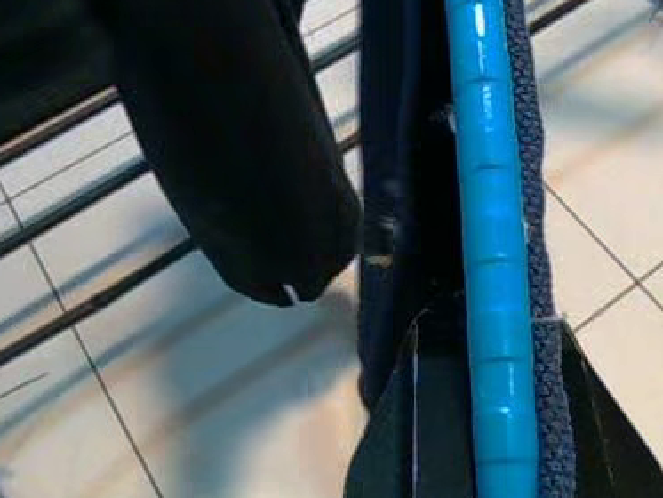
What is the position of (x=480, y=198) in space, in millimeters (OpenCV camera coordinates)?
(15, -5, 70)

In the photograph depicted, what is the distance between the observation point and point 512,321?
6.6cm

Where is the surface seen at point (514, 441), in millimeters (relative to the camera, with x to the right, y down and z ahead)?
(16, 17, 63)

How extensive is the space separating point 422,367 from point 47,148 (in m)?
1.026

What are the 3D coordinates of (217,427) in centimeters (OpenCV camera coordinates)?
(-11.8, 18.7, 78.7)

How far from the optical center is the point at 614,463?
0.216 ft

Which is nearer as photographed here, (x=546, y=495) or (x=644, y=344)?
(x=546, y=495)

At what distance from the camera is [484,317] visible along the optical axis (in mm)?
67

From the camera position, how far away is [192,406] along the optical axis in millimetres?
804

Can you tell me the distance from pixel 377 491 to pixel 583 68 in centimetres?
95.2

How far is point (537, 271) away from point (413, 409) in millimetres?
19

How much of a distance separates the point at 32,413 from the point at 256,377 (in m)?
0.240

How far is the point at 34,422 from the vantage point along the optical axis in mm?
816

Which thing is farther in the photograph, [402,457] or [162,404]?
[162,404]

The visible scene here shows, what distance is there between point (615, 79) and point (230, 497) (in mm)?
689

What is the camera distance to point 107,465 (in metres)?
0.787

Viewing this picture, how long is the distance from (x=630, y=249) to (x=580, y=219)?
0.067m

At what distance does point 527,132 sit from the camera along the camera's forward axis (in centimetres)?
7.3

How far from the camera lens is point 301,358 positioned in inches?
31.85

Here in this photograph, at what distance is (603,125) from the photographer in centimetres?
87.4

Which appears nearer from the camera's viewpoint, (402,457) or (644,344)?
(402,457)
